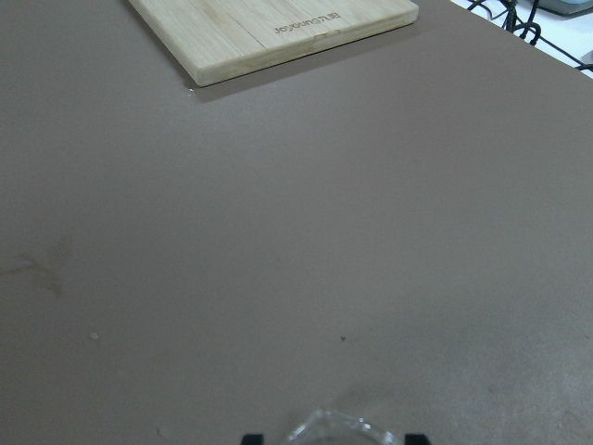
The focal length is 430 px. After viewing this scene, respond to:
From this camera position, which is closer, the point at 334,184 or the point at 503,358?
the point at 503,358

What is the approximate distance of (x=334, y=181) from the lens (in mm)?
291

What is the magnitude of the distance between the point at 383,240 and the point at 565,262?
0.360ft

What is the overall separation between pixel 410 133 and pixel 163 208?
0.189 m

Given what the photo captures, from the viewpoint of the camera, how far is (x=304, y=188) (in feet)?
0.936

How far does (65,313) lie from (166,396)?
0.236ft

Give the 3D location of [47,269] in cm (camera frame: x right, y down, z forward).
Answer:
(-13.9, 2.7, 23.8)

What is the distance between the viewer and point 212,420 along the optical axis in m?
0.193

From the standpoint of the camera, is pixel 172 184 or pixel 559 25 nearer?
pixel 172 184

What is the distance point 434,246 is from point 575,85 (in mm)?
243

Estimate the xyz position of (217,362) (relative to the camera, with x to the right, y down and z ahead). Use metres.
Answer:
(-0.039, 0.069, 0.209)

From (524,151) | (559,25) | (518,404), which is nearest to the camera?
(518,404)

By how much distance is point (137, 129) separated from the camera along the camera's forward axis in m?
0.315

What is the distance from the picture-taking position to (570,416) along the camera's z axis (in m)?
0.201

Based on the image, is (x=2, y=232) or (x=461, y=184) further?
(x=461, y=184)

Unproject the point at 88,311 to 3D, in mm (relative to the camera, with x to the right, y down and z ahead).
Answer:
(-109, 47, 223)

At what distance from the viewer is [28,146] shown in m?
0.298

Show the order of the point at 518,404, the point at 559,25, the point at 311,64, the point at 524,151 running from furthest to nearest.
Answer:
the point at 559,25 > the point at 311,64 > the point at 524,151 > the point at 518,404

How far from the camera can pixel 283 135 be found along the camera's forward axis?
1.044 feet

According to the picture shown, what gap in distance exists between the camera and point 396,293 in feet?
0.781

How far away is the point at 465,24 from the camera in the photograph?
0.439 m

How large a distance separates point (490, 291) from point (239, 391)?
0.148m

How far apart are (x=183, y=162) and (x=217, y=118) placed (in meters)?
0.053
